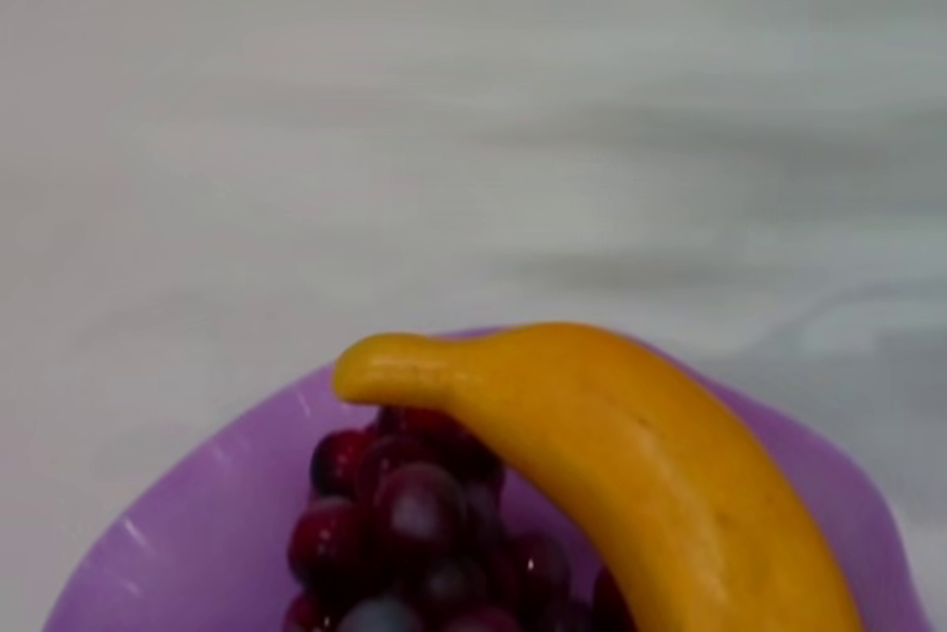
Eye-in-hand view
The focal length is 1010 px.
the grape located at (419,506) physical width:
18 millimeters
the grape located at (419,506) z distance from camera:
202 millimeters
